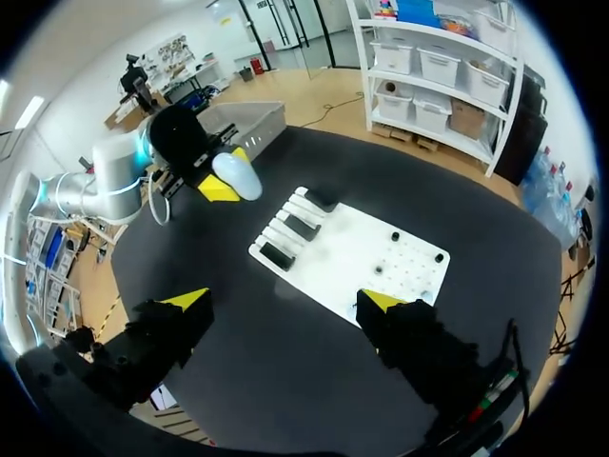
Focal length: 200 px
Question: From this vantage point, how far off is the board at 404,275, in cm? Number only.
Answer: 24.9

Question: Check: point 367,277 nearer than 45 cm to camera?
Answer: yes

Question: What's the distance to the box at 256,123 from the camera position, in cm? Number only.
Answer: 42.8

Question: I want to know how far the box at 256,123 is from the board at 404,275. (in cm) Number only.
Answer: 43.4

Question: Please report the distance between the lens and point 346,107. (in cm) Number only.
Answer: 186.1

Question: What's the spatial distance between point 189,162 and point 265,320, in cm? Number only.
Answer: 24.8

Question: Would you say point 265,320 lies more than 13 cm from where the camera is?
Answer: yes

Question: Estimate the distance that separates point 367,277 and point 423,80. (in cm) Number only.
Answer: 141.1

